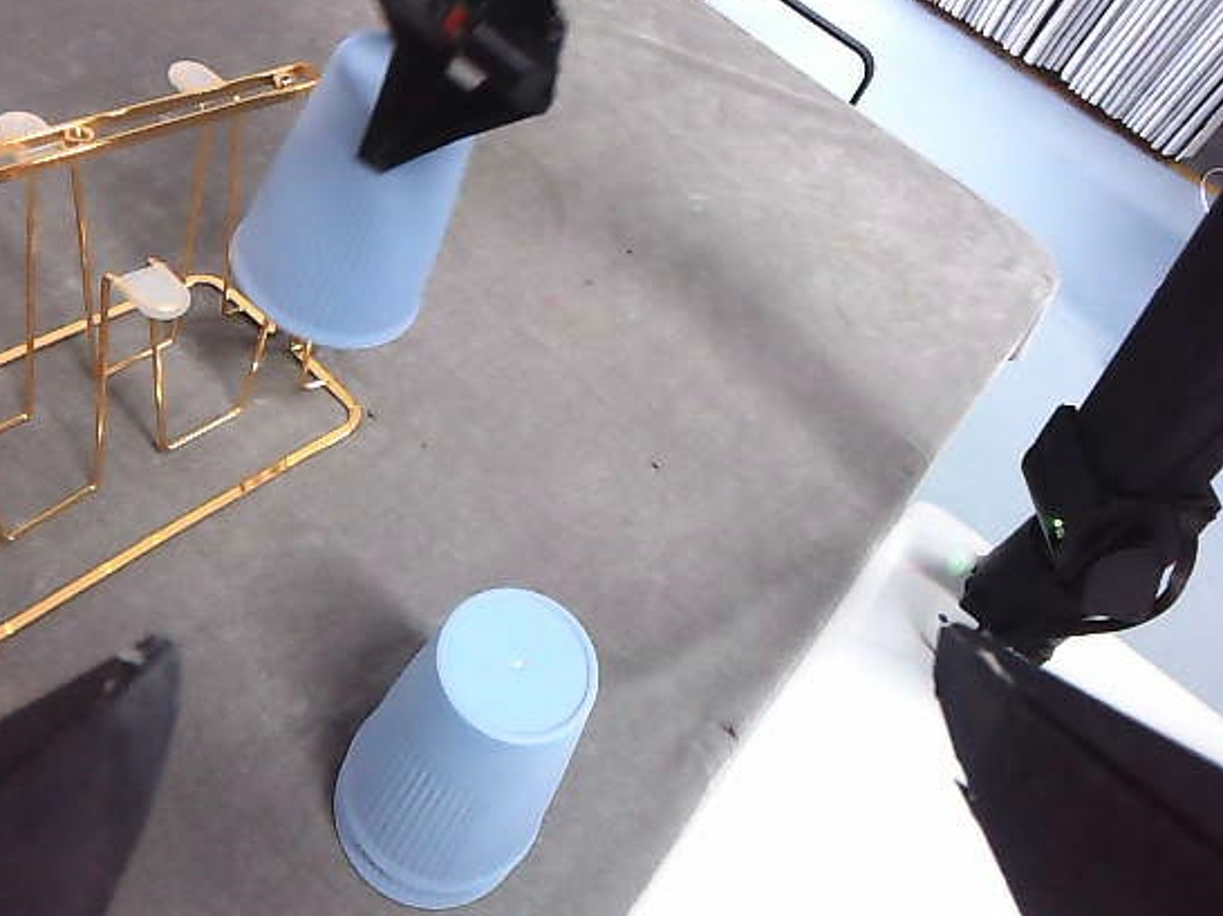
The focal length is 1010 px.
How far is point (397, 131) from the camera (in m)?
0.37
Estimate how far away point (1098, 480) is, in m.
0.50
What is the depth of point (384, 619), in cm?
47.8
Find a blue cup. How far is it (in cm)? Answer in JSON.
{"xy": [458, 762], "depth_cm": 33.8}
